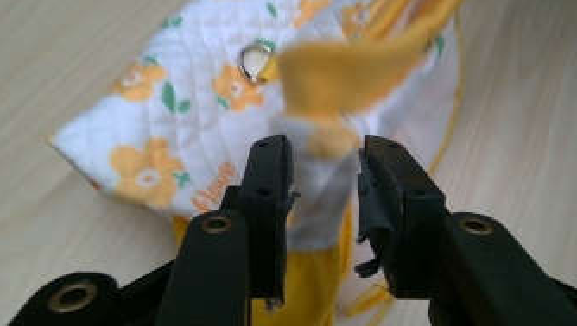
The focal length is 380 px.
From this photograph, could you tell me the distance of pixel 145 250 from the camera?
0.169m

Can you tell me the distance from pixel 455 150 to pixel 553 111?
0.073 meters

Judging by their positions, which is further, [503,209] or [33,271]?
[503,209]

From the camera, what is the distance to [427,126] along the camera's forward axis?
0.206 m

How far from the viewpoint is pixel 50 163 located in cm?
18.7

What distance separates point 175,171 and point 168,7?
137mm

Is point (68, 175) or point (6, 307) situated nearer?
point (6, 307)

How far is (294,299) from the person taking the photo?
0.414 feet

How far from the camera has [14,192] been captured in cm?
17.9

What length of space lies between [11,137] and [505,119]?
0.882ft

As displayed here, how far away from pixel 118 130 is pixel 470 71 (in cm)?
20.3

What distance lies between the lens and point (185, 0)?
25.0 cm

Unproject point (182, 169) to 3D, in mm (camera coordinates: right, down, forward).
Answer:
(-47, 3, 167)

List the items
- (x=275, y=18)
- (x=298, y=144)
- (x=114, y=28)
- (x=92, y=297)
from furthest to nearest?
(x=114, y=28) → (x=275, y=18) → (x=298, y=144) → (x=92, y=297)

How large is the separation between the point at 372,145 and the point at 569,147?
170 mm

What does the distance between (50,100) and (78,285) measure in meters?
0.181

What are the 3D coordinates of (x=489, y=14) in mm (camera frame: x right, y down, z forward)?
(142, -105, 256)

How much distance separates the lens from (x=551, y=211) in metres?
0.186

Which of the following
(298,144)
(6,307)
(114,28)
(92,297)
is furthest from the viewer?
(114,28)

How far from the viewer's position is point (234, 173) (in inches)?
6.75

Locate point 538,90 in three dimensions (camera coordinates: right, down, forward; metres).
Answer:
(0.153, -0.045, 0.224)

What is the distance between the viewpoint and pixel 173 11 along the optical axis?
0.801 ft

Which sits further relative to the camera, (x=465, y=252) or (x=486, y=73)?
(x=486, y=73)
